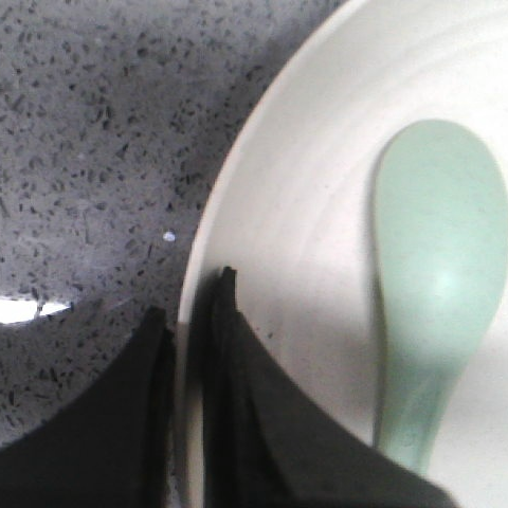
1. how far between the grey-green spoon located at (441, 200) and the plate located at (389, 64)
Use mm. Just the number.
40
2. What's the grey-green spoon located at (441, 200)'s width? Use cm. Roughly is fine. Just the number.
3
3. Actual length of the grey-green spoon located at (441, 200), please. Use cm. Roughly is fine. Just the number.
8
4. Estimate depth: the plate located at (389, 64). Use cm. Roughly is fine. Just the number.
14
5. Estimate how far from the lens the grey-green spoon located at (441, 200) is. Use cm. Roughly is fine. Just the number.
15
